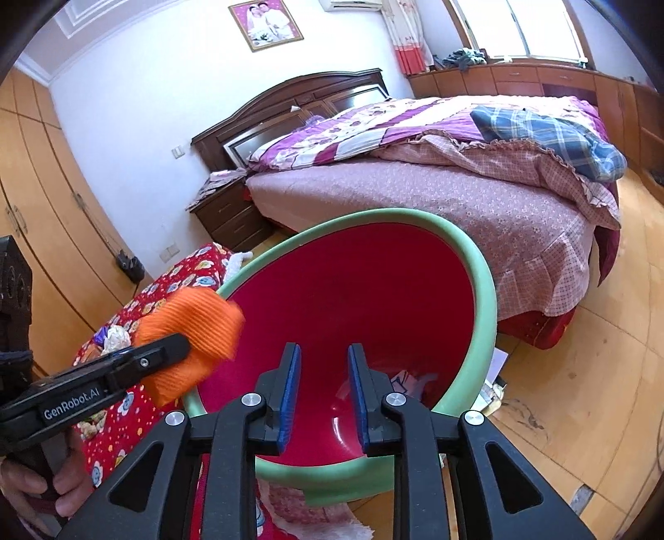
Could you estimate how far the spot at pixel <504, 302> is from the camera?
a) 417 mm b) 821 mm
a
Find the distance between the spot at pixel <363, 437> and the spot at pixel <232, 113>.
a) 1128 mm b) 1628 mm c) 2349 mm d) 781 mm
c
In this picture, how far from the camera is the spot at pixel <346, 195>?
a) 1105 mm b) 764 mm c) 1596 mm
b
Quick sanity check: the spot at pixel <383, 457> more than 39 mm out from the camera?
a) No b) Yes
b
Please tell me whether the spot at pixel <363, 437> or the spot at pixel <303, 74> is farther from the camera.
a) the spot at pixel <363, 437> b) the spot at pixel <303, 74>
b
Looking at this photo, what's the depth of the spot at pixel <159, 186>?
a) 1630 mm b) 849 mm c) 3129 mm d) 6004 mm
a
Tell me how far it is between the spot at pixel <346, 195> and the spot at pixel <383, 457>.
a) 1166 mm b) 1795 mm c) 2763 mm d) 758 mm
d
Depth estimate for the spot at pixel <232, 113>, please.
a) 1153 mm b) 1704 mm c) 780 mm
b
